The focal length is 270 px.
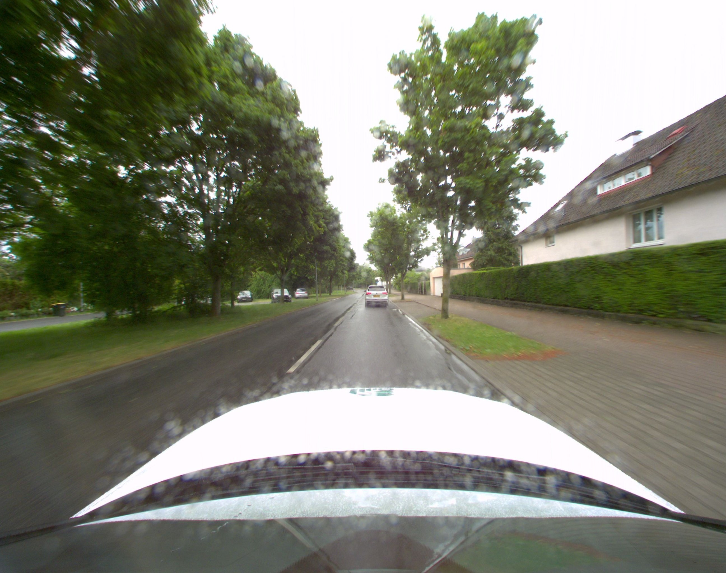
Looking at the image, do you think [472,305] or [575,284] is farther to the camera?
[472,305]

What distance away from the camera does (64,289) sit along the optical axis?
475 inches

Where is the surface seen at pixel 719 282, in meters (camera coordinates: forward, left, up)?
(5.76, -7.46, 0.06)

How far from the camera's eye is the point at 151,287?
1284 cm

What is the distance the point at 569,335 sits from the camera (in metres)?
6.64

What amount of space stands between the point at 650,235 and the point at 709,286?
9789mm

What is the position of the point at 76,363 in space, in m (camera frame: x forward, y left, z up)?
(5.42, 5.81, -1.56)

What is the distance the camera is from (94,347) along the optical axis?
23.6 ft

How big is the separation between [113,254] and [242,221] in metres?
5.84

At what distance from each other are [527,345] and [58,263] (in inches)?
738

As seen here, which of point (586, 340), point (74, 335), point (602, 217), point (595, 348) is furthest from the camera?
point (602, 217)

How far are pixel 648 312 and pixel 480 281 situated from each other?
37.2 ft

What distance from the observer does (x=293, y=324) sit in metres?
11.1

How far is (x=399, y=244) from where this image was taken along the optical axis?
25043 mm

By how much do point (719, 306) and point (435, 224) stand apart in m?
7.66

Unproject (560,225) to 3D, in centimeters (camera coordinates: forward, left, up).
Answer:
(1775, -1261, 380)

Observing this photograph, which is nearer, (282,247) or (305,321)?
(305,321)

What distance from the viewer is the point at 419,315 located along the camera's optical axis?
13463mm

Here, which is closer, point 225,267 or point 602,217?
point 225,267

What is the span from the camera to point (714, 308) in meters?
5.87

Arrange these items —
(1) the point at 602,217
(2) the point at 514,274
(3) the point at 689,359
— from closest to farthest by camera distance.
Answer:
(3) the point at 689,359, (2) the point at 514,274, (1) the point at 602,217

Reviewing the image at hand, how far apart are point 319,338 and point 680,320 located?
9093 mm

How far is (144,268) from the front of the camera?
13.5m
